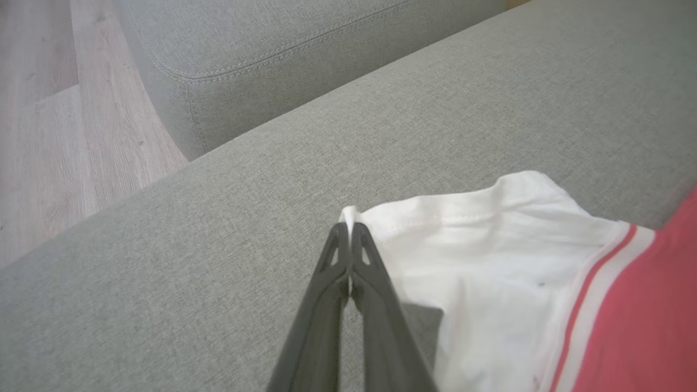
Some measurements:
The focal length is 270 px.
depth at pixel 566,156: 16.4 cm
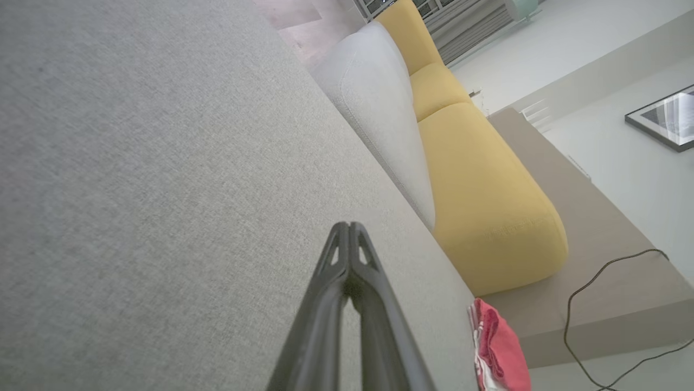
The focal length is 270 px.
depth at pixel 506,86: 203.7 cm
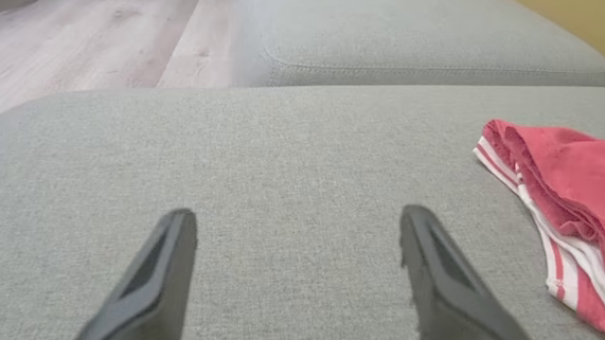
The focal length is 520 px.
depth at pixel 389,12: 83.2 cm
